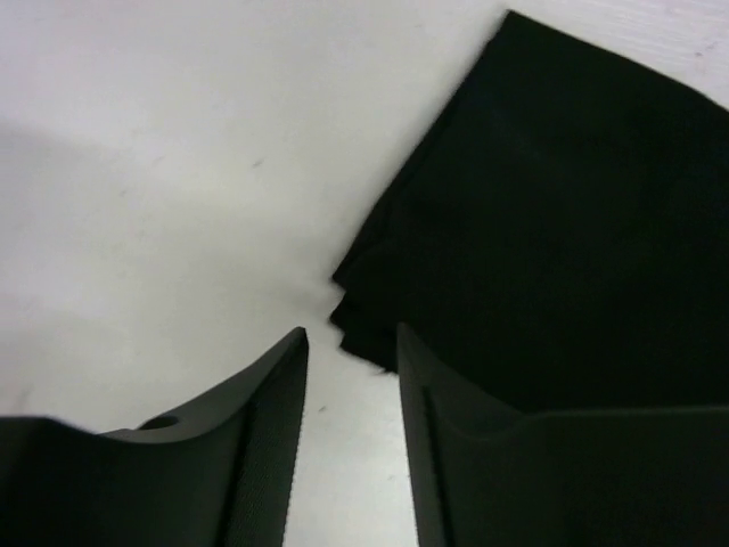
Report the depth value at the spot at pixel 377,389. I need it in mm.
247 mm
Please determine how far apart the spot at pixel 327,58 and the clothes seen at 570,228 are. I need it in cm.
15.0 cm
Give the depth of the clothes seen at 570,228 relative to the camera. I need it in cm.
22.1 cm
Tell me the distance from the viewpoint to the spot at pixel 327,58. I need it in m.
0.230 m
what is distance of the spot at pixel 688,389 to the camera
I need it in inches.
8.8 in
